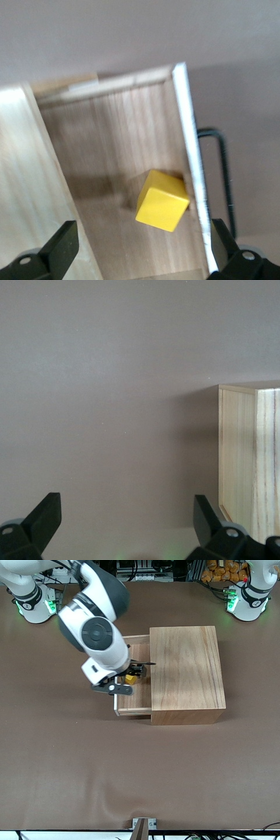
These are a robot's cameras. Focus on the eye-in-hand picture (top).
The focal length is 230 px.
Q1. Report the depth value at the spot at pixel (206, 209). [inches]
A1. Depth: 10.3 in.

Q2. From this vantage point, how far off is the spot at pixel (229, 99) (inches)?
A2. Looks like 14.9 in.

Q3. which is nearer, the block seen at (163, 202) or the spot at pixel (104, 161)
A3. The block seen at (163, 202), I think.

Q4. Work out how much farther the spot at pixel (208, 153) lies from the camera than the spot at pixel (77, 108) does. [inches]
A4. 4.0 in more distance.

